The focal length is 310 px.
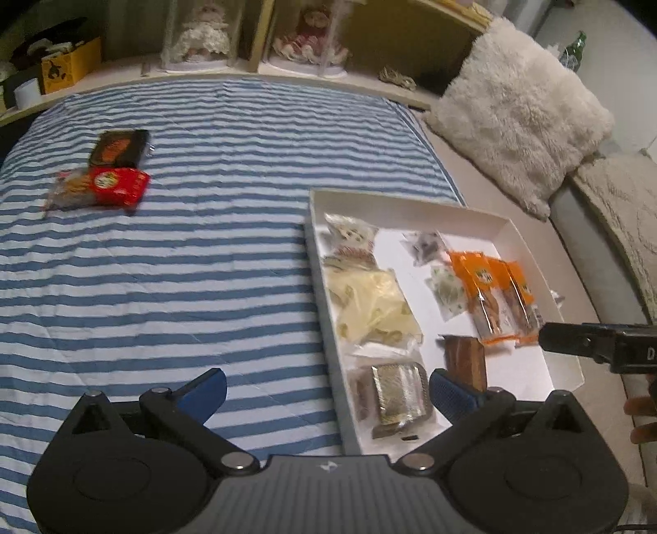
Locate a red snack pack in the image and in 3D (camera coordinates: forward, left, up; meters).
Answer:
[112,187], at (0.256, 0.232, 0.121)

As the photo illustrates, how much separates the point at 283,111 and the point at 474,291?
41.1cm

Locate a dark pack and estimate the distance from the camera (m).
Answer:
(119, 146), 0.281 m

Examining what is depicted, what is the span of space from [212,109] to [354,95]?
0.315 m

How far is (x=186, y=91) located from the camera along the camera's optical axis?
0.407m

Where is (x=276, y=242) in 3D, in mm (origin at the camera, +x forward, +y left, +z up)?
(323, 55, 61)

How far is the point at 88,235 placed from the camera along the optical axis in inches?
9.65

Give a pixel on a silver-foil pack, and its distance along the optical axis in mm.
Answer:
(396,392), 236 mm

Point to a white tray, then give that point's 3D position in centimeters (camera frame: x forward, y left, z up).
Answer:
(393, 201), at (35.2, -8.1, 11.8)

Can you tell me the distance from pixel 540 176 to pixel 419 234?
16.44 inches

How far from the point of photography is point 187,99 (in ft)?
1.301

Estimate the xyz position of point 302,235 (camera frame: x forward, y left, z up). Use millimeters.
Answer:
(339, 28, 72)

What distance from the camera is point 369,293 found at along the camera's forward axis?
0.926 ft

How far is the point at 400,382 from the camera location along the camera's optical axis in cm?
24.2

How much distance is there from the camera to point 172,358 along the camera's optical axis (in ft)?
0.752

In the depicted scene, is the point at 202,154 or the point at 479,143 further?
the point at 479,143

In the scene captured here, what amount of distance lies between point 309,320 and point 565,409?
0.772 feet

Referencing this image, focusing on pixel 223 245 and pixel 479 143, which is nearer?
pixel 223 245

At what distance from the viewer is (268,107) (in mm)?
439

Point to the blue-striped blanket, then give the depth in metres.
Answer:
[184, 267], 0.274 metres

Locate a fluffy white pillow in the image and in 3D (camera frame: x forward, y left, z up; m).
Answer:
[517, 110], at (0.445, -0.387, 0.384)

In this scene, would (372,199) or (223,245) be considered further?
(372,199)

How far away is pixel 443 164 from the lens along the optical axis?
501 mm
